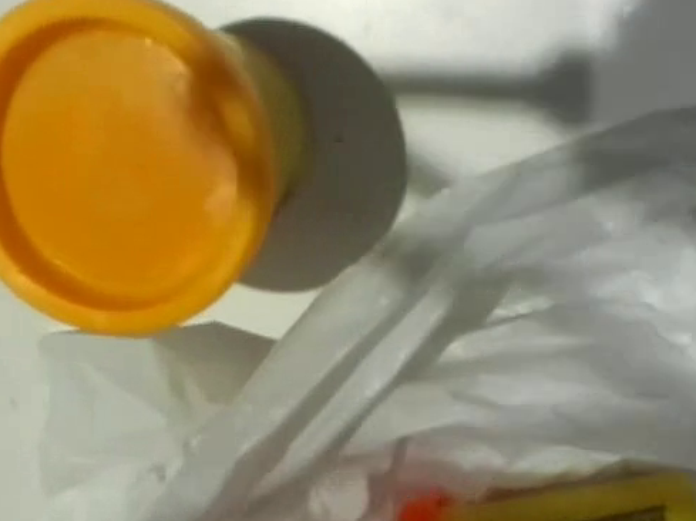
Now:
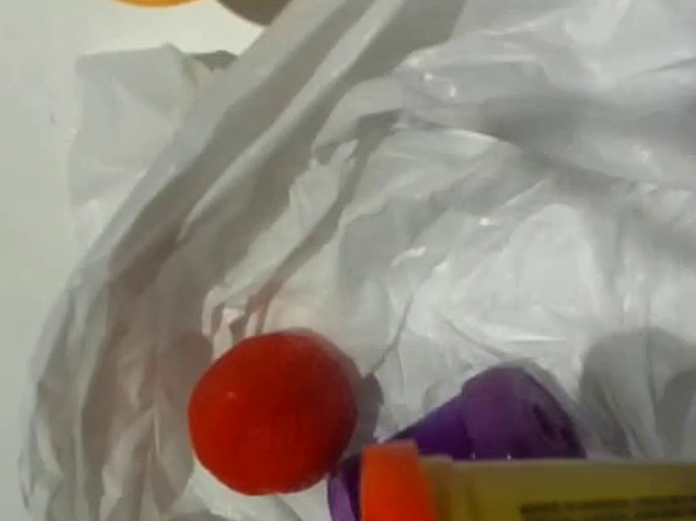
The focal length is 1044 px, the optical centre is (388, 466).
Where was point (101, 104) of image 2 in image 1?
[72, 387]
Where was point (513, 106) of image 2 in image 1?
[594, 405]
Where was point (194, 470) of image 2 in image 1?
out of view
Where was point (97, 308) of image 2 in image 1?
out of view
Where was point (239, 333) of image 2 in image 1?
out of view
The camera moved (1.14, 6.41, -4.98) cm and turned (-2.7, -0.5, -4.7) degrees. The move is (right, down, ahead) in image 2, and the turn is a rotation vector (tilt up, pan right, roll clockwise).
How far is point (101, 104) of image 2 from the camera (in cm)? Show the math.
Same point in image 1: (72, 387)
Lens distortion: small
With the camera's turn undone = (72, 387) rotated by (2.7, 0.5, 4.7) degrees = (90, 312)
Disparity in y = 312 - 104 = 208 px
Pixels from centre = 312 - 466 = -154 px
Depth = (focal length * move down - pixels from centre * move ahead) / disparity = (1044 * 6.41 - (-154) * (-4.98)) / 208 = (6692.04 - 766.92) / 208 = 5925.12 / 208 = 28.5 cm
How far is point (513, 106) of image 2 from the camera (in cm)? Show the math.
Same point in image 1: (594, 405)
Lens distortion: small
With the camera's turn undone = (594, 405) rotated by (2.7, 0.5, 4.7) degrees = (611, 373)
Disparity in y = 373 - 106 = 267 px
Pixels from centre = 373 - 466 = -93 px
Depth = (focal length * move down - pixels from centre * move ahead) / disparity = (1044 * 6.41 - (-93) * (-4.98)) / 267 = (6692.04 - 463.14) / 267 = 6228.9 / 267 = 23.3 cm
